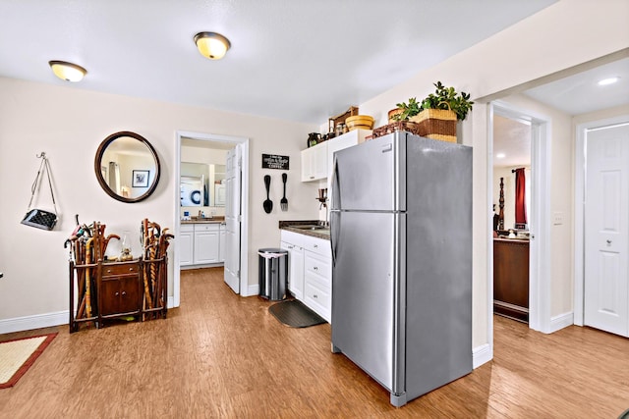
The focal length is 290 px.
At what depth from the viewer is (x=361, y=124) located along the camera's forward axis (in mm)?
3150

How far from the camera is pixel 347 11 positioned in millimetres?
1806

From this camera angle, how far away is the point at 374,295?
194cm

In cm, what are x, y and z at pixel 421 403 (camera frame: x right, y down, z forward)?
(66, 121, 182)

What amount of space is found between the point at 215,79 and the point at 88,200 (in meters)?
1.91

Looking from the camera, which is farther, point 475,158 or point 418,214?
point 475,158

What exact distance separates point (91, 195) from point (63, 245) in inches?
22.9

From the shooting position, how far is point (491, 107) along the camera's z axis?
2258 millimetres

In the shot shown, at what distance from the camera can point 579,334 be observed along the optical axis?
9.46 ft

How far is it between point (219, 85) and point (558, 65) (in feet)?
9.01

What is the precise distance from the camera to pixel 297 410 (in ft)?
5.70

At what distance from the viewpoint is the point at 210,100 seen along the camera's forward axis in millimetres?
3426

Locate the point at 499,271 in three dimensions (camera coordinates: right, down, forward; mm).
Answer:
(2187, 731, 3445)

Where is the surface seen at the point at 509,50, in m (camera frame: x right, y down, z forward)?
(1.28, -1.05, 1.92)

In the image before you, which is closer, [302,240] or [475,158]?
[475,158]

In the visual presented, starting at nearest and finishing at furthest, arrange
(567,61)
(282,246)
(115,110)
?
(567,61) → (115,110) → (282,246)

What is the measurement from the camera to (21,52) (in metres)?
2.34

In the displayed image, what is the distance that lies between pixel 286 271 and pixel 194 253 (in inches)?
95.0

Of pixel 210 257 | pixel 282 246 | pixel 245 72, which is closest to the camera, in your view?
pixel 245 72

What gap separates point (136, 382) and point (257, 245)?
7.21 feet

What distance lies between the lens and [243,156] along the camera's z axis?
3959 mm

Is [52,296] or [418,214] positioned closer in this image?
[418,214]

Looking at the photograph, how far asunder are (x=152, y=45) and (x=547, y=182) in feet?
12.4
